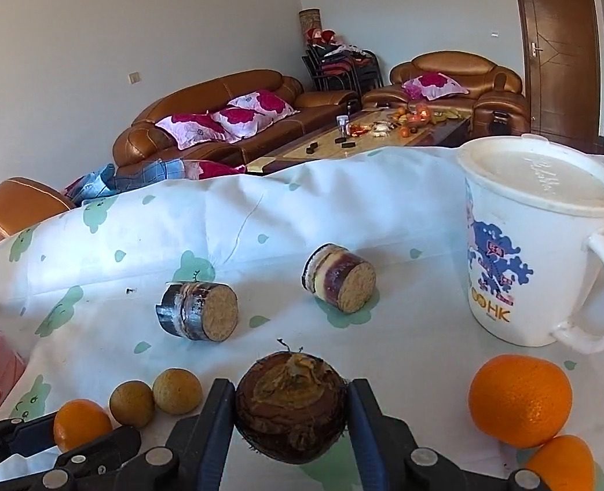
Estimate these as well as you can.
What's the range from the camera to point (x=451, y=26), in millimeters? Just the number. 3109
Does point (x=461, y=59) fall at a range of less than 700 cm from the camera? Yes.
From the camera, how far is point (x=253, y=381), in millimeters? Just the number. 109
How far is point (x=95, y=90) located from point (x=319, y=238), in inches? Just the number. 108.6
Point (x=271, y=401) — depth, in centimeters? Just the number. 10.3
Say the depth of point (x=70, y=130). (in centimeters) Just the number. 209.4
